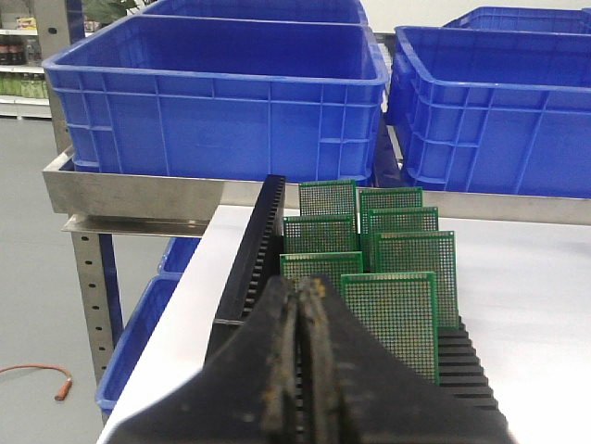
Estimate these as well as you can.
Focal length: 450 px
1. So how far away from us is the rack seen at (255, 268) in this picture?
roughly 31.6 cm
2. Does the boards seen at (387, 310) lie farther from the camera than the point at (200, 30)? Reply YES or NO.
NO
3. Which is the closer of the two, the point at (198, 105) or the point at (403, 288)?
the point at (403, 288)
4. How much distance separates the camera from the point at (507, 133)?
roughly 56.6 cm
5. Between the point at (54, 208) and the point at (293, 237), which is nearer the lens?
the point at (293, 237)
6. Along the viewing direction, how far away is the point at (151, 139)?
roughly 59.6 cm
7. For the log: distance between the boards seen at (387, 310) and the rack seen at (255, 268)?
roughly 9.4 cm
